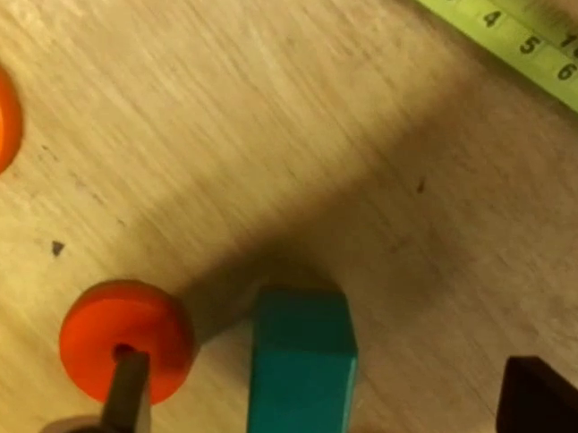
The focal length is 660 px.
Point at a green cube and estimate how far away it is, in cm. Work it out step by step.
Location: (300, 403)
Endpoints: (249, 375), (355, 381)
Apparent size = sqrt((355 - 249)^2 + (381 - 375)^2) = 106 px
Physical size: about 2.4 cm
Depth = focal length * physical size / apparent size = 660 * 2.4 / 106 = 14.9 cm
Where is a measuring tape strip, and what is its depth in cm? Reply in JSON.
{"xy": [577, 72], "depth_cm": 13.5}
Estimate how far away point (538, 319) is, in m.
0.170
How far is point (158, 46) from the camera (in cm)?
15.0
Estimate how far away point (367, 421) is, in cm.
18.9
